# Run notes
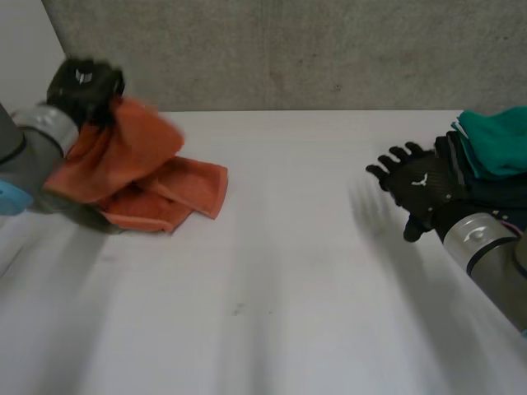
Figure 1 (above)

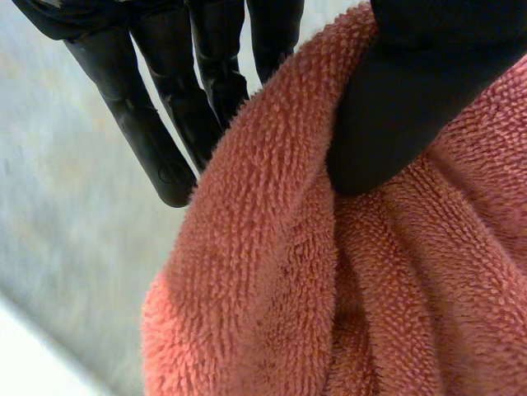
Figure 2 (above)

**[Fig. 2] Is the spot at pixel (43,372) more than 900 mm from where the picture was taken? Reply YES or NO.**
NO

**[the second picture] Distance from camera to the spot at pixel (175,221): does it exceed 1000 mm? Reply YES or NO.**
NO

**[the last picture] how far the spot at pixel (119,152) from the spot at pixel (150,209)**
Approximately 99 mm

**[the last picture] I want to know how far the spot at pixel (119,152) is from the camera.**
Approximately 489 mm

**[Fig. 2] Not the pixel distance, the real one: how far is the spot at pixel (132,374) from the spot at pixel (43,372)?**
Approximately 116 mm

